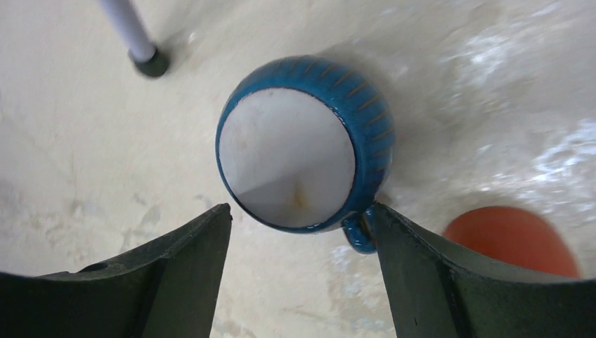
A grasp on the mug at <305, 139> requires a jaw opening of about 8.0cm.
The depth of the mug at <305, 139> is 12.8cm.
